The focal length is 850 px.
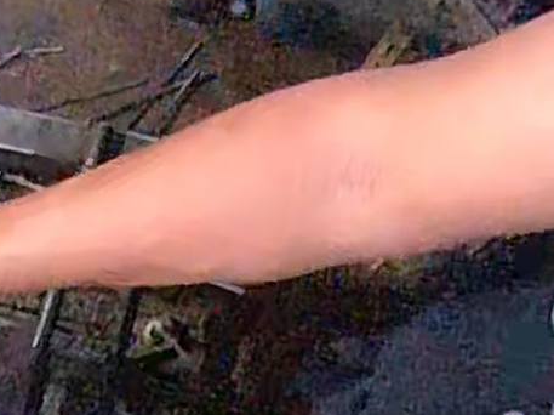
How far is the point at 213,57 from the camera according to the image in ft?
5.09

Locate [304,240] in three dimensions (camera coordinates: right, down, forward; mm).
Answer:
(11, 14, 374)

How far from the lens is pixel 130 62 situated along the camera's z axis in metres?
1.55

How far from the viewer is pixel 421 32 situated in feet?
3.66

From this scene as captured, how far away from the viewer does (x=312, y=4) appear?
57.06 inches

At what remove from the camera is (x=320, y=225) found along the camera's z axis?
14.37 inches

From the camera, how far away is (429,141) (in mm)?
341

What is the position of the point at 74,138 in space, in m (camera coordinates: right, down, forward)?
(-0.178, -0.060, 0.736)

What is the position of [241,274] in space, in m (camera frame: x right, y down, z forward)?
(-0.017, 0.030, 0.396)

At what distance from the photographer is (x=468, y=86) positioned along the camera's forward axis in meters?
0.34

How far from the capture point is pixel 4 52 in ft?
4.91

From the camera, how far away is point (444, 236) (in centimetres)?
35.3
